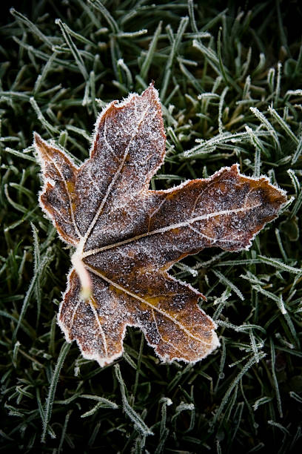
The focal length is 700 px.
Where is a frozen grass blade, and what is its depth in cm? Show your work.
Location: (53, 389)
Edges: (42, 442), (64, 342)
Span in pixels = √((64 - 42)² + (442 - 342)²) = 102 px
True span ≈ 3.2 cm
Distance from the camera = focal length · true span / span in pixels = 700 · 3.2 / 102 = 22.0 cm
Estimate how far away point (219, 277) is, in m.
0.230
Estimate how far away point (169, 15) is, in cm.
25.8
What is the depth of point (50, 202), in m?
0.207
